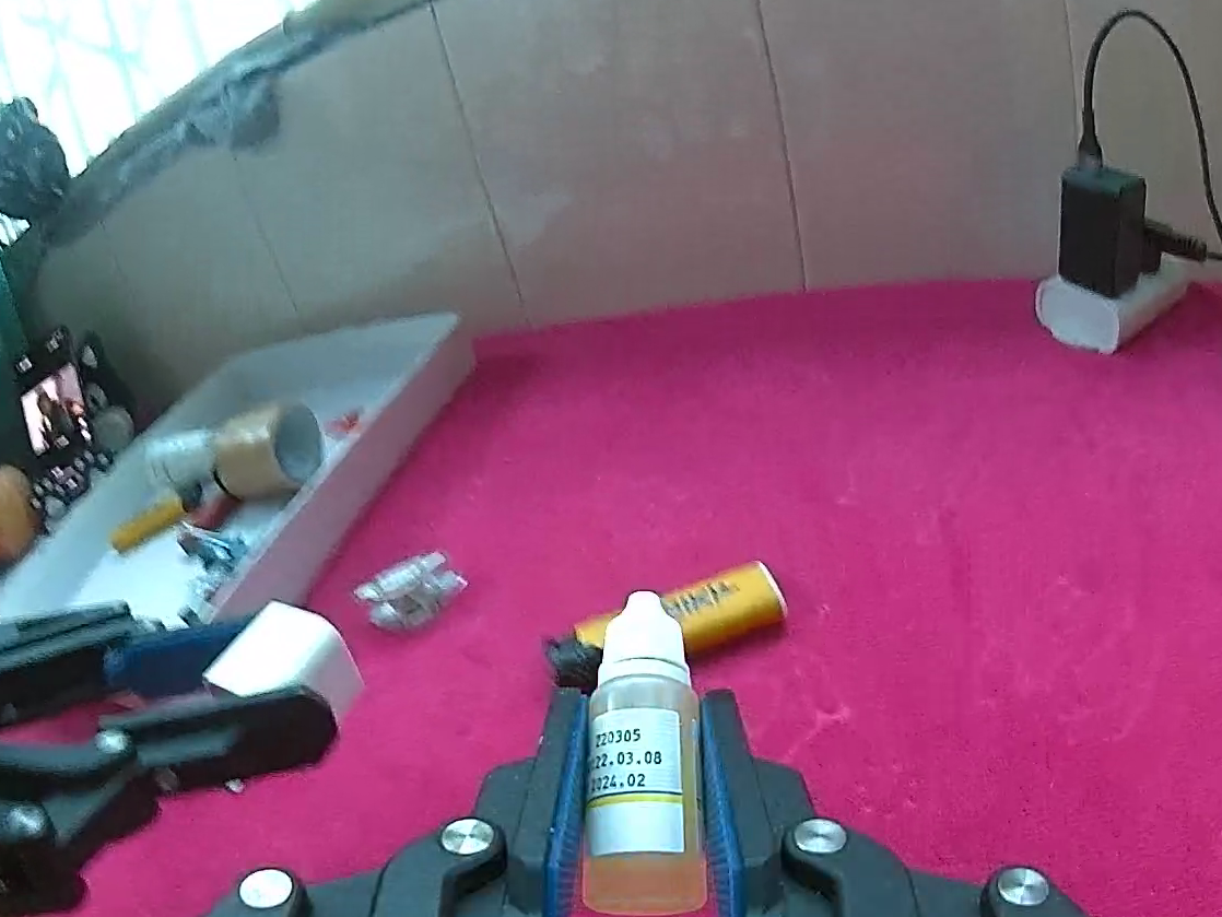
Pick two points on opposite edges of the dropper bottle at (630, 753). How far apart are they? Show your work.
Actual span ≈ 1.8 cm
Edge pixels: (589, 753), (697, 753)
Apparent span = 697 - 589 = 108 px
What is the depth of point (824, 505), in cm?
26.1
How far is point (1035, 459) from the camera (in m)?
0.250
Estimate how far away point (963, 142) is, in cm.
33.0
